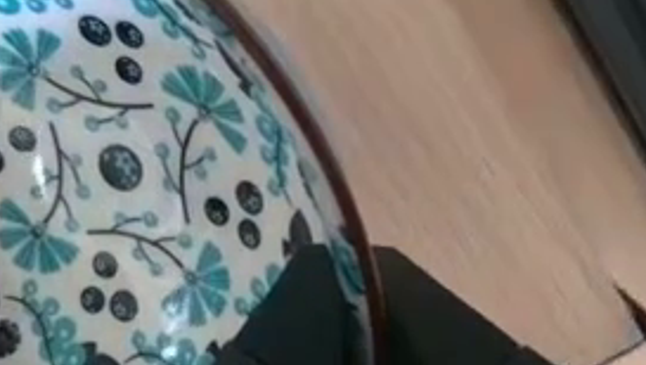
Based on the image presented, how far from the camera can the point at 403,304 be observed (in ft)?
0.279

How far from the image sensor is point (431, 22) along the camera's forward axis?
0.187 meters

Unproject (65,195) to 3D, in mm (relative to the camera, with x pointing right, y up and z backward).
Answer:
(-49, -2, -143)

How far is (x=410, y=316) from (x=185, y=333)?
0.067 meters

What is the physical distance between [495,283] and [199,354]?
9.2 centimetres

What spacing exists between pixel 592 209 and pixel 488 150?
0.034 metres

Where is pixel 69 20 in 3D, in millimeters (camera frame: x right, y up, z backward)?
(-44, 28, -129)

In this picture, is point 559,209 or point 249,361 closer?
point 249,361

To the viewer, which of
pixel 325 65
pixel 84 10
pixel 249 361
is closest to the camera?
pixel 249 361

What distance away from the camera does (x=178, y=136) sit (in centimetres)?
13.4

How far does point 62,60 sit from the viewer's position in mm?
134

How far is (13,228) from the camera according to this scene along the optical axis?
14.3 centimetres

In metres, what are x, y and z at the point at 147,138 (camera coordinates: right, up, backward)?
(-0.032, 0.008, -0.137)

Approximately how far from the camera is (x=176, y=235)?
0.453 feet

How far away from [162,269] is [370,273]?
5.8 cm

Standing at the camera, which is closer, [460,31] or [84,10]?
[84,10]

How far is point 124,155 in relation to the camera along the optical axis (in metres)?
0.139

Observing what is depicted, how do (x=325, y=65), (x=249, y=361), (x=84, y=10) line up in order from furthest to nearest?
1. (x=325, y=65)
2. (x=84, y=10)
3. (x=249, y=361)

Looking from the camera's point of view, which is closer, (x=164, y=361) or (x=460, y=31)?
(x=164, y=361)

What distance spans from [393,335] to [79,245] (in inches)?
3.23

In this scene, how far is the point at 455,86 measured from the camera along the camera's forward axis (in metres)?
0.190

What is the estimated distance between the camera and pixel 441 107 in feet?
0.624

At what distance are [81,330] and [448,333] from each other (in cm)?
8.7
